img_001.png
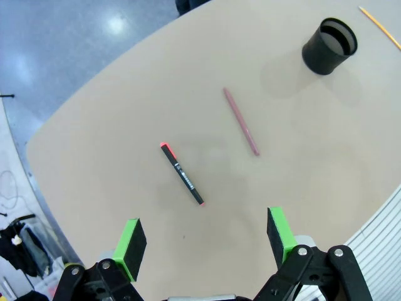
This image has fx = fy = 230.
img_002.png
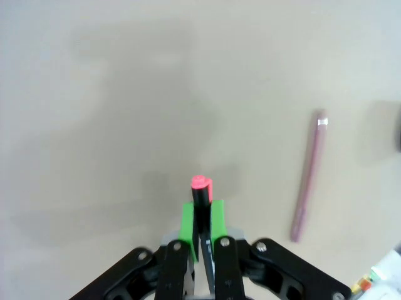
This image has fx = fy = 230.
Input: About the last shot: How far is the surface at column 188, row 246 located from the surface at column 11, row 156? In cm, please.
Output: about 14.4 centimetres
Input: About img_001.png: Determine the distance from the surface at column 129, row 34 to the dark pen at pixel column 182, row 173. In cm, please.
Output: about 147.9 centimetres
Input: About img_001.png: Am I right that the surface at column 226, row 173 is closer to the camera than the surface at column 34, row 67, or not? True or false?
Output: true
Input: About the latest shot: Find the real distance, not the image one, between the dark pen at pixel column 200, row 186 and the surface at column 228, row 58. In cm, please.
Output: about 9.1 centimetres
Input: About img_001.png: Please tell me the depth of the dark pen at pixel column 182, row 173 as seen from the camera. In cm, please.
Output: about 40.9 centimetres
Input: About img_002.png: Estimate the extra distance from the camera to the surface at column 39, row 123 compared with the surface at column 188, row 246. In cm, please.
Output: about 2.4 centimetres
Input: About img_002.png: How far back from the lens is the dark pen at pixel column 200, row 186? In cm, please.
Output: about 13.9 centimetres
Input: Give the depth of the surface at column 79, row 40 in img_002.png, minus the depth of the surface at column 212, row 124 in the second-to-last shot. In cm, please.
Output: -30.1 centimetres
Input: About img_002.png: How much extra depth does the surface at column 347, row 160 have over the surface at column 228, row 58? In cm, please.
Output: about 6.8 centimetres
